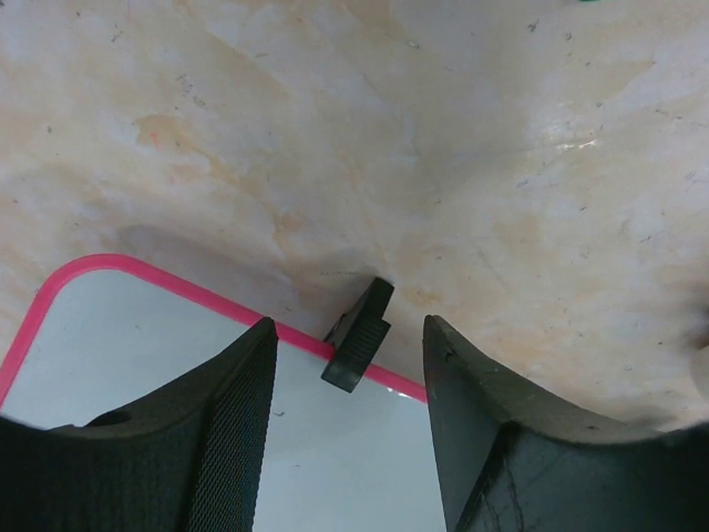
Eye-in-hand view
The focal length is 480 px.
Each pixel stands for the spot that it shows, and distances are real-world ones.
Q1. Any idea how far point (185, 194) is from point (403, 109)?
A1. About 9.2 cm

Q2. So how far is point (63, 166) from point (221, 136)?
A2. About 7.5 cm

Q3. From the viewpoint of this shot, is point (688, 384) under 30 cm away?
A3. Yes

